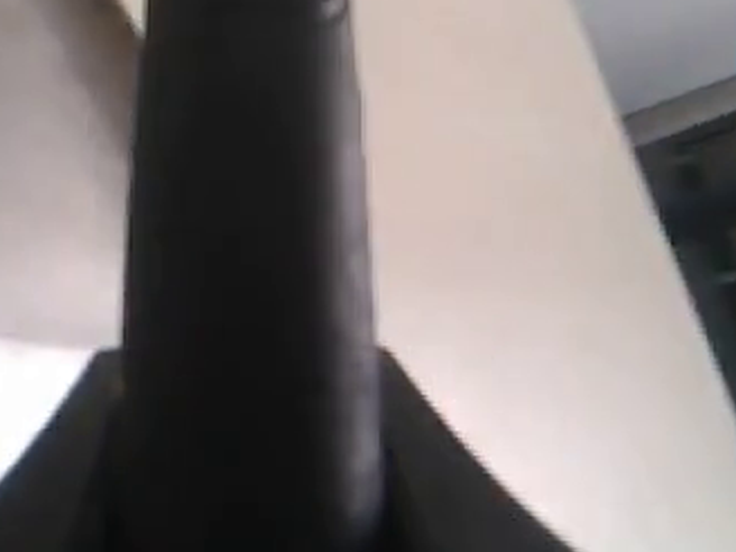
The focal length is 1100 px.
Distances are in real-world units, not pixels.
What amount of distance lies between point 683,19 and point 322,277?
0.907 meters

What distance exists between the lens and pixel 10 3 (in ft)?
0.899

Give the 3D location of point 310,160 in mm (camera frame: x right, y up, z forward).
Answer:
(-4, 9, 85)

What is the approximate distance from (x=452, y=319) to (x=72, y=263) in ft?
0.698

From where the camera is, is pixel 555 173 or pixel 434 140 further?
pixel 555 173

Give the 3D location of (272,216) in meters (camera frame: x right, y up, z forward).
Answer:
(-0.007, 0.004, 0.083)

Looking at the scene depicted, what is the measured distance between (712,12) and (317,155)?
91.7 centimetres

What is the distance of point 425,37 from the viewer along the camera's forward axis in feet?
1.750

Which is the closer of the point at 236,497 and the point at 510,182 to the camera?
the point at 236,497

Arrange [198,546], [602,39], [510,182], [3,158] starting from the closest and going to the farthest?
[198,546], [3,158], [510,182], [602,39]

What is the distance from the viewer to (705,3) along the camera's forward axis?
2.974 feet

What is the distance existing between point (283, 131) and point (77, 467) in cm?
3.1

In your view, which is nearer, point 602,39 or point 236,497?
point 236,497

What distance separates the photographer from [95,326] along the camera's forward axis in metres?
0.267

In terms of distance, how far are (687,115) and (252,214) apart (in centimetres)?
112.4

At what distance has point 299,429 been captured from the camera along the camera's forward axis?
8.1 cm

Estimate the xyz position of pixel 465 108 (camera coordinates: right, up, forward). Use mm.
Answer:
(48, 82, 547)

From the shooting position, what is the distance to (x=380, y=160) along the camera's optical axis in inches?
17.56

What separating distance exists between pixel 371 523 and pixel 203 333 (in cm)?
1.8

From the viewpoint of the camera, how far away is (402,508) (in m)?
0.086

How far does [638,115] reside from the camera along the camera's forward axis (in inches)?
45.39

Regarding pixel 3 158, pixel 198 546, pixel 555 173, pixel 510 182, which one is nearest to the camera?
pixel 198 546

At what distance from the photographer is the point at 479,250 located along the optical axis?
500mm
